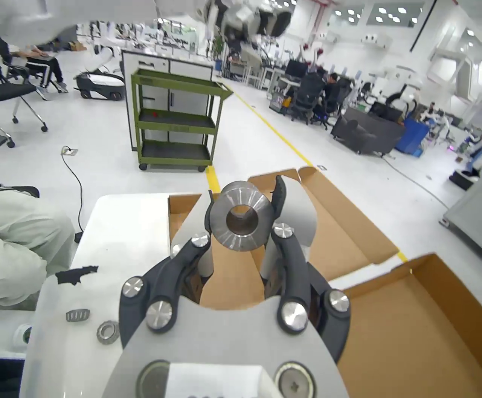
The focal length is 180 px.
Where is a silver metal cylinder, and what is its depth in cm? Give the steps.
Location: (241, 217)
Endpoints: (225, 246), (259, 190)
Apparent span = sqrt((259 - 225)^2 + (246 - 190)^2) = 66 px
Physical span ≈ 4.0 cm
Distance from the camera = focal length * physical span / apparent span = 180 * 4.0 / 66 = 10.9 cm
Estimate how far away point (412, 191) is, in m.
2.343
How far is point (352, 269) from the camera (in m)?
0.370
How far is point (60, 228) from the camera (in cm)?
61.9
